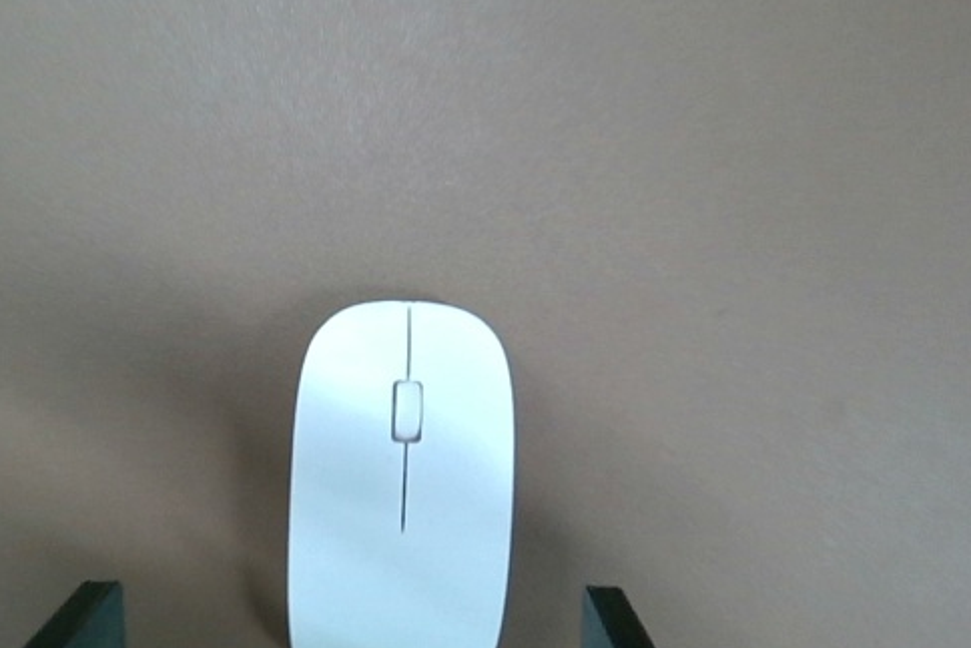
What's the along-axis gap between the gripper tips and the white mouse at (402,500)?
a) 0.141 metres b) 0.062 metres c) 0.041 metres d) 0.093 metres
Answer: c
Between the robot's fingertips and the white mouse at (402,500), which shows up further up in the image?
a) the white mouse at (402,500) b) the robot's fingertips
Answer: a
